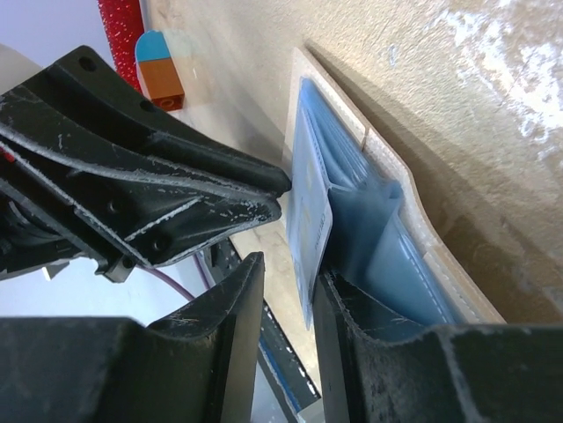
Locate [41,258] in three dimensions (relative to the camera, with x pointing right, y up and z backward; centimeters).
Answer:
(-17.9, -3.0, -24.7)

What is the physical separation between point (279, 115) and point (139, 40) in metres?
0.224

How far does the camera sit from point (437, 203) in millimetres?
105

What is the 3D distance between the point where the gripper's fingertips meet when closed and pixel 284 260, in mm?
85

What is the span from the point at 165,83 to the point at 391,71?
0.272 meters

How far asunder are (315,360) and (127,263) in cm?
14.5

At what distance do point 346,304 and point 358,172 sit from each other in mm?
47

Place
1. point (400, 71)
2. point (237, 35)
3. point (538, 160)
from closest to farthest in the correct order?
point (538, 160)
point (400, 71)
point (237, 35)

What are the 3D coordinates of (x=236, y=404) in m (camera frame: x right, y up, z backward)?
(-0.012, -0.042, -0.078)

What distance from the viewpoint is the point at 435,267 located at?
9.6 centimetres

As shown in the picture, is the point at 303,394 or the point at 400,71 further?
the point at 303,394

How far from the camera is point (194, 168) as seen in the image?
0.166 meters

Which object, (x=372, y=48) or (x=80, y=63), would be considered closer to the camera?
(x=372, y=48)

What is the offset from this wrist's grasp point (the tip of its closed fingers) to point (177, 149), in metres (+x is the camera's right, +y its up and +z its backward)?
(-0.051, 0.049, -0.012)

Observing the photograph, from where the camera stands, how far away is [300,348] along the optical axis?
264 mm

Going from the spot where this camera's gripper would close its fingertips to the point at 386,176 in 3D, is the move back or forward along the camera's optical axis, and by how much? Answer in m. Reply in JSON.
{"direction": "back", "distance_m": 0.039}

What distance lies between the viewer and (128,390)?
3.4 cm

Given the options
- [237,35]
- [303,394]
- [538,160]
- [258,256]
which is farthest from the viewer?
[303,394]

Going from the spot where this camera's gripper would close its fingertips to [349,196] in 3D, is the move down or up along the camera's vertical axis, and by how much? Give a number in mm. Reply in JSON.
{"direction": "up", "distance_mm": 25}

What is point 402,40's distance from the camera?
0.321 ft

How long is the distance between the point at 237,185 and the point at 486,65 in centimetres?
10.0

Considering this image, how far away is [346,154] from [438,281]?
51mm

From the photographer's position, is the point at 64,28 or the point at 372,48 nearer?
the point at 372,48

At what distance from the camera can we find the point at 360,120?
11.6cm

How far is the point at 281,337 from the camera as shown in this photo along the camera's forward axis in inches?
11.54

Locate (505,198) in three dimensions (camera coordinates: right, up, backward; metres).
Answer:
(0.054, 0.005, -0.086)

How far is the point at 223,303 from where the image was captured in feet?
0.285
